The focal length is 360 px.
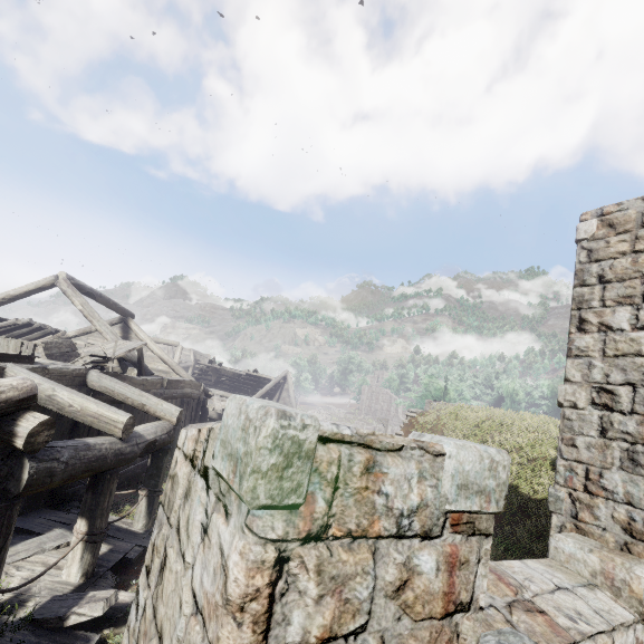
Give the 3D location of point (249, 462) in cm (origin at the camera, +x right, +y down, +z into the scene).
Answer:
(-23, 45, 112)

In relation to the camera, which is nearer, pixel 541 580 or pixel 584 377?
pixel 541 580

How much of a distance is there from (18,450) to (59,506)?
4.93 meters

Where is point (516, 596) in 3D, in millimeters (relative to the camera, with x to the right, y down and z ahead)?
(1581, 2246, 2813)

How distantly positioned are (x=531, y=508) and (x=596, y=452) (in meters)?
5.65

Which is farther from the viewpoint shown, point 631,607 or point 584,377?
point 584,377

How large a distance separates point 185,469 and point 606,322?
5.16m

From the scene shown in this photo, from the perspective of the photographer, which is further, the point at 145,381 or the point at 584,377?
the point at 145,381

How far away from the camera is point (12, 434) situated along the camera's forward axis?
4011 millimetres

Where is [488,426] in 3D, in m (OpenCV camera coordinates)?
(5.45, 3.48, 11.54)

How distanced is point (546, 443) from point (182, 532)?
11.1 m

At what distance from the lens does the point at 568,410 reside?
181 inches

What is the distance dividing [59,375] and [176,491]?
7.51 meters

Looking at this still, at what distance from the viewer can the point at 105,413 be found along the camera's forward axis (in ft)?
20.4

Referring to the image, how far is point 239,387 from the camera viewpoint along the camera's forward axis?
32.8m

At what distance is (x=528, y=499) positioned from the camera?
8787 millimetres

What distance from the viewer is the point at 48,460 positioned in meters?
4.41

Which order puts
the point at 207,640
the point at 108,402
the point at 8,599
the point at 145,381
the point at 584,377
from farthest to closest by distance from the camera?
the point at 145,381 > the point at 108,402 > the point at 8,599 > the point at 584,377 > the point at 207,640

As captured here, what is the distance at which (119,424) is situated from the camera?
6156 millimetres

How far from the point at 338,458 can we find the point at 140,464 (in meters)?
13.1

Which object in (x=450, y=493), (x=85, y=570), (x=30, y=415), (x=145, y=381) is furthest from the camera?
(x=145, y=381)

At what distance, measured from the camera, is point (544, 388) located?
5025cm

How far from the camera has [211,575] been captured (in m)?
1.21
